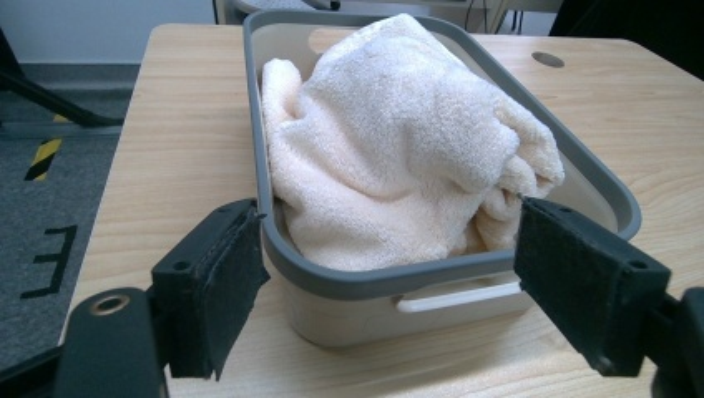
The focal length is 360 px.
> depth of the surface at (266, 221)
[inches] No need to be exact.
Somewhere near 6 in.
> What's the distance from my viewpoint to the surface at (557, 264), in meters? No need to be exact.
I'd say 0.08 m.
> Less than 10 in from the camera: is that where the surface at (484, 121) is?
Yes.
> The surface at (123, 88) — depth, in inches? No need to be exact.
Around 52 in.
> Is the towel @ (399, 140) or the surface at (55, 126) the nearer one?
The towel @ (399, 140) is the nearer one.
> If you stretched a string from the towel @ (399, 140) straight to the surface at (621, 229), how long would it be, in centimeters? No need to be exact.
About 12 cm, straight-line.
